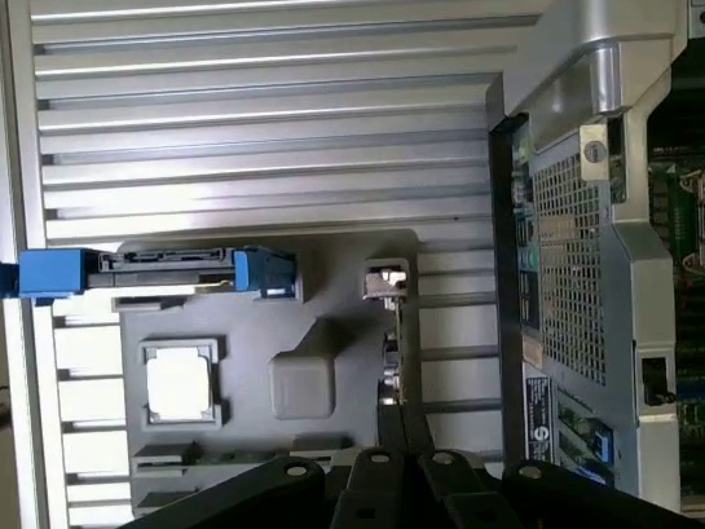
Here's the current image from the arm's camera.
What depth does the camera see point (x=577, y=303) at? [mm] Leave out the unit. 257
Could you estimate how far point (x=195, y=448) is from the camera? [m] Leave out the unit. 0.369
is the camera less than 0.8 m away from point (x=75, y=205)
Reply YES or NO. YES.
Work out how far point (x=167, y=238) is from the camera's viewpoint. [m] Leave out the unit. 0.378
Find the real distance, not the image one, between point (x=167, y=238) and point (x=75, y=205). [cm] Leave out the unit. 7.4
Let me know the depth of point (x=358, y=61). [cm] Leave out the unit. 37.4
